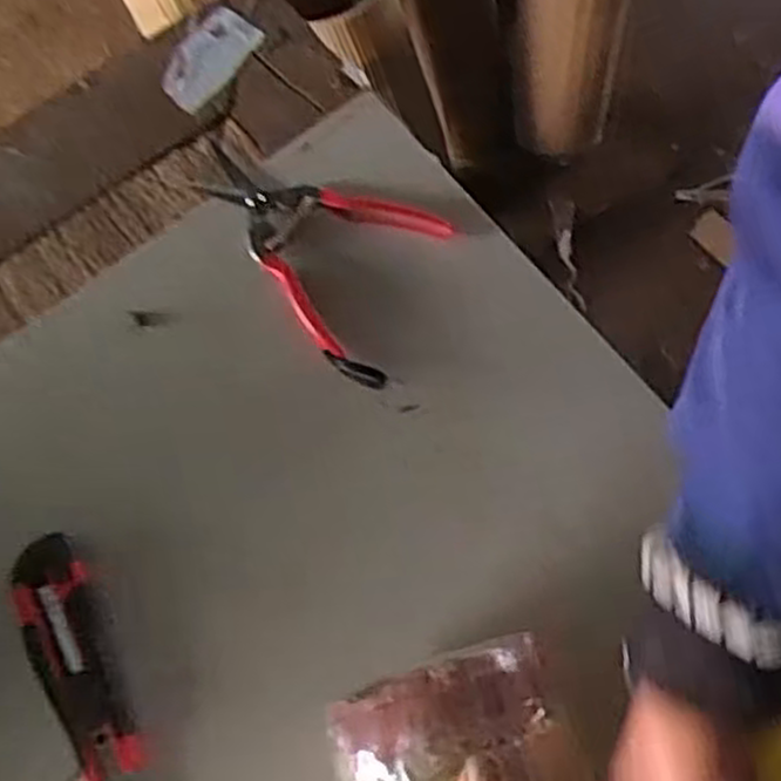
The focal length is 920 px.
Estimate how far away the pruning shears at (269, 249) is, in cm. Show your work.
Edges: (212, 138), (441, 240)
True size across the line of sight ~ 16.2 cm
Size in the image = sqrt((441 - 212)**2 + (240 - 138)**2) = 251 px
Depth = focal length * true size / size in the image = 920 * 16.2 / 251 = 59.4 cm
